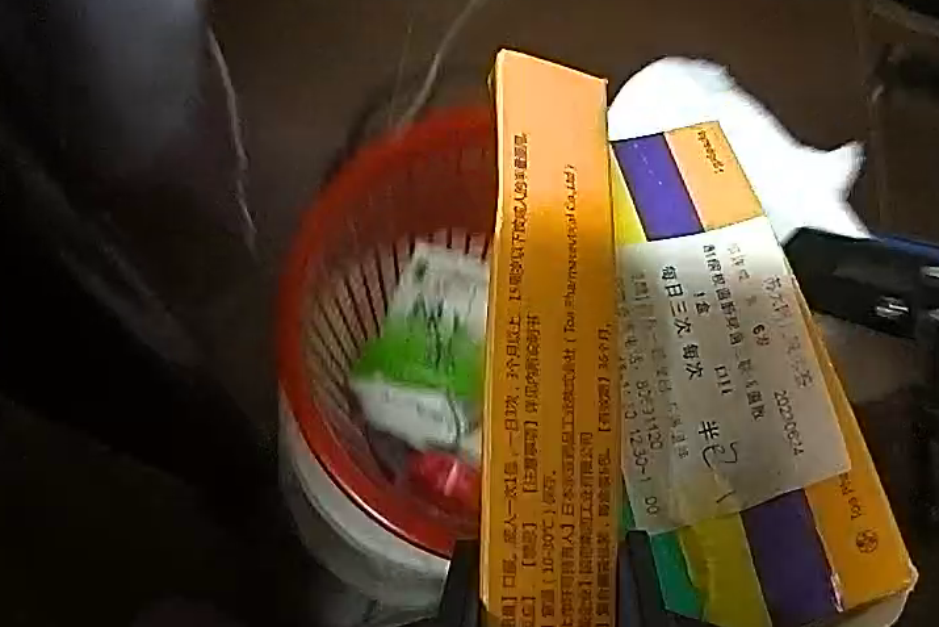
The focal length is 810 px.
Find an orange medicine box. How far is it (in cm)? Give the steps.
Location: (552, 373)
Opposite edges: (484, 385), (613, 389)
Apparent span = √((613 - 484)² + (389 - 385)²) = 129 px
Physical span ≈ 1.8 cm
Distance = focal length · physical span / apparent span = 810 · 1.8 / 129 = 11.3 cm
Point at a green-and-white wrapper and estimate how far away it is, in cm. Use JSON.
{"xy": [419, 334], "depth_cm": 44.9}
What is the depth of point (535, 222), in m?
0.124
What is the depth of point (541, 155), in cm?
12.9
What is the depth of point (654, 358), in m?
0.132
